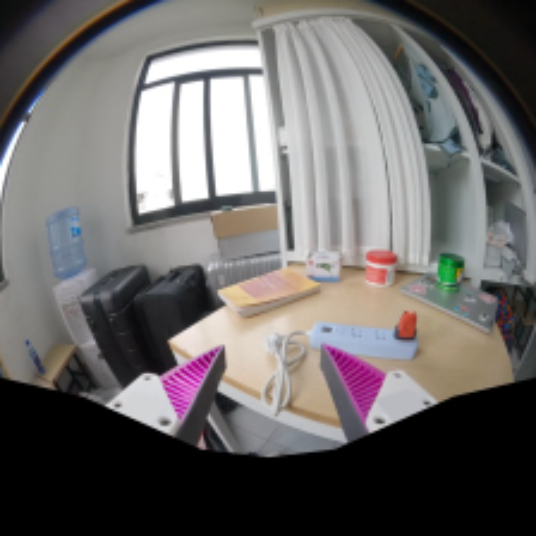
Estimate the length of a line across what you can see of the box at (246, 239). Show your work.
Physical size ≈ 22.8 cm
Opposite edges: (243, 210), (249, 255)
Apparent size = √((249 - 243)² + (255 - 210)²) = 45 px
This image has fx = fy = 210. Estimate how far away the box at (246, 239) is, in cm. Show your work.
Distance = focal length × physical size / apparent size = 210 × 22.8 / 45 = 106.4 cm
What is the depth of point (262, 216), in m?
1.02
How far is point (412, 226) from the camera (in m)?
0.52
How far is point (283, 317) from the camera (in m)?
0.46
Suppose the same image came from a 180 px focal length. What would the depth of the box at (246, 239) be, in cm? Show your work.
Distance = focal length × physical size / apparent size = 180 × 22.8 / 45 = 91.2 cm
